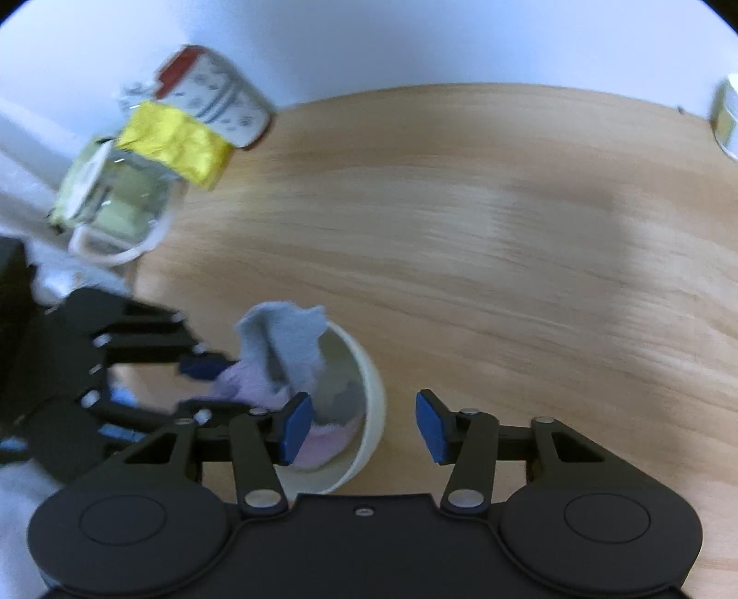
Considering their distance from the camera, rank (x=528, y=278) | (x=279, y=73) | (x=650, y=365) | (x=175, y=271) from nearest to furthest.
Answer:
1. (x=650, y=365)
2. (x=528, y=278)
3. (x=279, y=73)
4. (x=175, y=271)

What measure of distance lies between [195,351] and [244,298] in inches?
6.87

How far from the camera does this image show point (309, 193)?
0.345 m

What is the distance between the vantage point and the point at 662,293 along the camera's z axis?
166mm

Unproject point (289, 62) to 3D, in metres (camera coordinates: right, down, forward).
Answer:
(-0.093, -0.305, 0.315)

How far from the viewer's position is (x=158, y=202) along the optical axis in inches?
19.44

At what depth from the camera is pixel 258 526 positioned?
4.7 centimetres

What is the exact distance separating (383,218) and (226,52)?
30.9 centimetres

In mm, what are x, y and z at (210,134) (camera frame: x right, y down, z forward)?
(-230, -271, 410)

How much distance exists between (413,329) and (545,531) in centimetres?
21.3

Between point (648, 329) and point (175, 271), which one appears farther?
point (175, 271)

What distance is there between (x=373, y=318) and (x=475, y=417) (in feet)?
0.583

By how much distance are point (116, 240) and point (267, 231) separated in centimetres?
34.7

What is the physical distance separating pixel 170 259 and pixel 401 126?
1.303 feet

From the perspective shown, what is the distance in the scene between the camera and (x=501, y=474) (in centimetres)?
19.0

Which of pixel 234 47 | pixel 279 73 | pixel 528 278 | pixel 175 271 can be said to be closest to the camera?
pixel 528 278

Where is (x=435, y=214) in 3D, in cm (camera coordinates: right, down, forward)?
(5.4, -8.5, 26.5)

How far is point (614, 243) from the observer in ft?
0.622

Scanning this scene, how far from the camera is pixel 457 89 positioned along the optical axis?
282mm

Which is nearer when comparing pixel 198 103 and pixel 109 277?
pixel 198 103

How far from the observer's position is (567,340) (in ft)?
0.644

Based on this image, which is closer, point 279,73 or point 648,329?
point 648,329

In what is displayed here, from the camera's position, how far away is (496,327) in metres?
0.223
